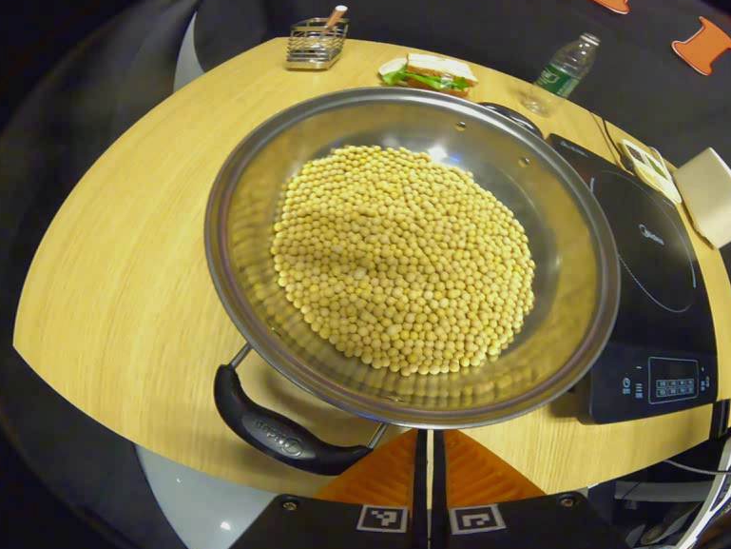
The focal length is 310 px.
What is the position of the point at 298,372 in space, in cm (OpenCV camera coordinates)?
(-2.8, 4.3, 11.3)

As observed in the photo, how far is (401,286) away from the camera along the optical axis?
0.184 metres

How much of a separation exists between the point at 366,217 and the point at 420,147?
94 mm

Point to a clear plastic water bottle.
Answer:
[562, 77]

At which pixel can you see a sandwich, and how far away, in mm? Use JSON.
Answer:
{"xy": [428, 73], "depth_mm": 327}

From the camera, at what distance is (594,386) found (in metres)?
0.136

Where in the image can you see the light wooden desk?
(125, 262)

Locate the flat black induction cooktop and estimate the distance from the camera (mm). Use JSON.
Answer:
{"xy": [651, 268], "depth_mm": 182}

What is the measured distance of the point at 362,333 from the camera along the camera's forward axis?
0.553 ft

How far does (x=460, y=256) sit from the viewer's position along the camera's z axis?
0.646 ft

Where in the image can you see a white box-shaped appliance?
[718,199]

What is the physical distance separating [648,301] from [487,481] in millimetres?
218

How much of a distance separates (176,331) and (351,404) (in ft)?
0.484

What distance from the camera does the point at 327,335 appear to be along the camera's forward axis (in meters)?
0.165

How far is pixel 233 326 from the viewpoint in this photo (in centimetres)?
18.9

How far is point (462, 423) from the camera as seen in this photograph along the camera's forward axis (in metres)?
0.106

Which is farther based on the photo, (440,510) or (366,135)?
(366,135)

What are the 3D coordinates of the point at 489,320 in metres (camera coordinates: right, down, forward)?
(0.077, 0.033, 0.178)

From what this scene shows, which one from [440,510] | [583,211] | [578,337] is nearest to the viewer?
[440,510]

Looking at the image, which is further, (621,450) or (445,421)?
(621,450)

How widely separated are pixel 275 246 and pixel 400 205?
0.093 m

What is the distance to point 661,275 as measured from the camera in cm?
18.0

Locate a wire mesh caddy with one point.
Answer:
[316, 41]
